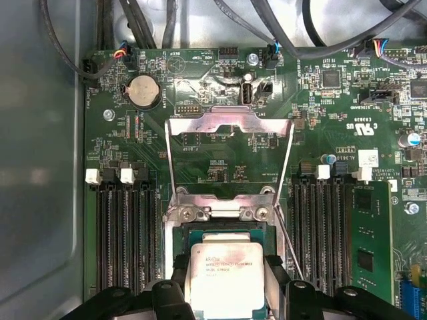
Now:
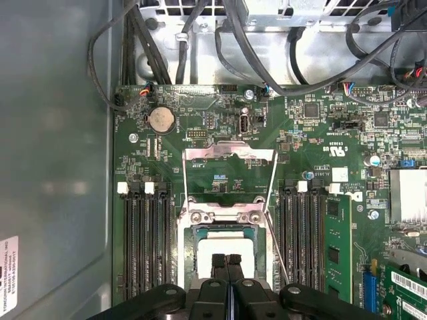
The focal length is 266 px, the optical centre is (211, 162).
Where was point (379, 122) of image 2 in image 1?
[416, 92]
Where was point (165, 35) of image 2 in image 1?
out of view
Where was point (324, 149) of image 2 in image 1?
[348, 126]
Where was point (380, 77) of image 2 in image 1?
[414, 39]
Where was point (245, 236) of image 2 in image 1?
[251, 239]
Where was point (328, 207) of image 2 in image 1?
[356, 199]
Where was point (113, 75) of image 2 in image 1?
[84, 38]
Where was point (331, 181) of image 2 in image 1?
[358, 166]
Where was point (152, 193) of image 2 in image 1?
[130, 182]
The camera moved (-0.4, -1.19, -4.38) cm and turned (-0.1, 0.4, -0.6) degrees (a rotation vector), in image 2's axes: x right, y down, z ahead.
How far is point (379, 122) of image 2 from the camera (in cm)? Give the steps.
In image 1: (416, 92)
Lens distortion: small
Without the rotation = (416, 92) rotated by (0.1, -0.4, 0.6) degrees = (414, 94)
Parallax in x = 414 − 379 = 35 px
Pixels from centre = 414 − 211 = 203 px
Depth = (focal length × move right − pixels from centre × move ahead) / parallax = (266 × (-0.4) − 203 × (-4.38)) / 35 = (-106.4 − (-889.14)) / 35 = 782.74 / 35 = 22.4 cm
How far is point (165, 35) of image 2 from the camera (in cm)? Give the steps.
In image 1: out of view, so can't triangulate
Depth ≈ 23.8 cm
